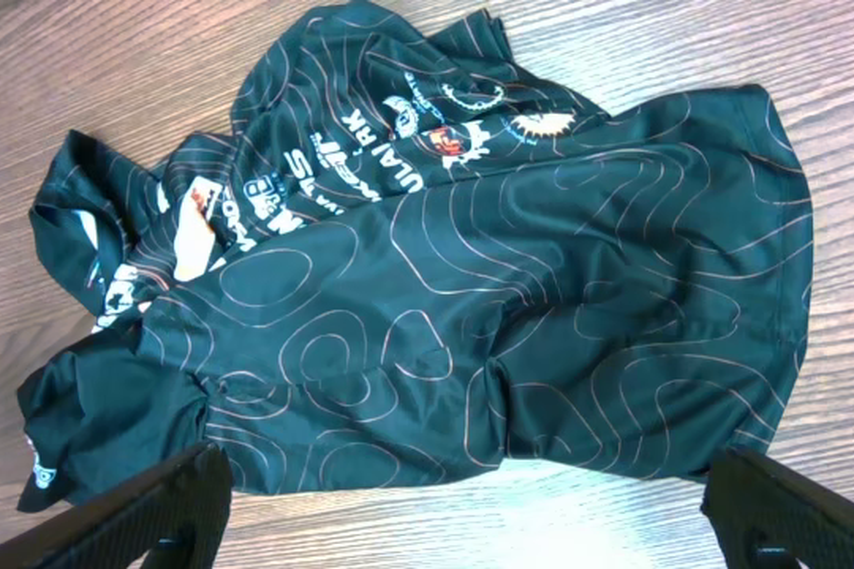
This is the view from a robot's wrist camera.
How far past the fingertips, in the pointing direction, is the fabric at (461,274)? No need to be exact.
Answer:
0.23 m
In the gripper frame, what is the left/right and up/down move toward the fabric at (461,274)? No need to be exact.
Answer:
0.01 m to the left; 0.06 m down
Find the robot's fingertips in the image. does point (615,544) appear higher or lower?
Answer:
lower
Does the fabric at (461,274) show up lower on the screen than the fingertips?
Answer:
no
